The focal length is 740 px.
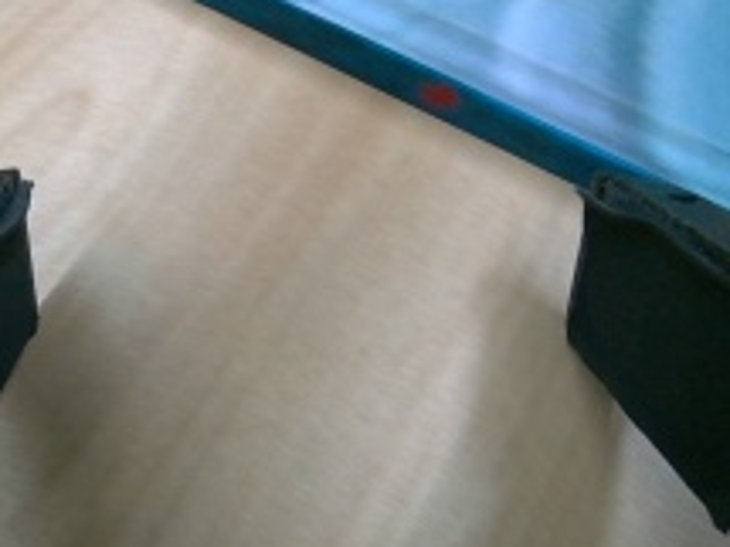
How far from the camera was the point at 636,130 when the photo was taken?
0.11m

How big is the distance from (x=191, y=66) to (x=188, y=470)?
6.4 centimetres

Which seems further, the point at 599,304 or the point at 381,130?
the point at 381,130

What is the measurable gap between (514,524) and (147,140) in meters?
0.07

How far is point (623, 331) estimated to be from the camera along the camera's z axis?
8.9cm

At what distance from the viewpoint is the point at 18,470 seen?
3.57 inches

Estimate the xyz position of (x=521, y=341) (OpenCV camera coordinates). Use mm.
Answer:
(21, 9, 108)

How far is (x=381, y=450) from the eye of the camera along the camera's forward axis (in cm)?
10.0

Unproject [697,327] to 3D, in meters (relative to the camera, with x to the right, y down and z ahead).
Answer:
(0.032, 0.005, 0.077)

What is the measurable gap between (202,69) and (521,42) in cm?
5.3

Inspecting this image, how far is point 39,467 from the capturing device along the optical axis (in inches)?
3.60

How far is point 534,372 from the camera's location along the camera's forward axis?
10.7 centimetres

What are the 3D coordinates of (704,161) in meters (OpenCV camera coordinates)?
(0.048, -0.016, 0.113)

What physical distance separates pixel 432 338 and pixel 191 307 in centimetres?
3.4

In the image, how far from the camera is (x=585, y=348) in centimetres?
10.5

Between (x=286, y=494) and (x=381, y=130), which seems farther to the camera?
(x=381, y=130)

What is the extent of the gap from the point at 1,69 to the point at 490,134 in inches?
3.14

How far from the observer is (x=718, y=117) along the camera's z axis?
4.80 inches

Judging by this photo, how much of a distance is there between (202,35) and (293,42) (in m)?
0.01

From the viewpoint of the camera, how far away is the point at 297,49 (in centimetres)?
12.2
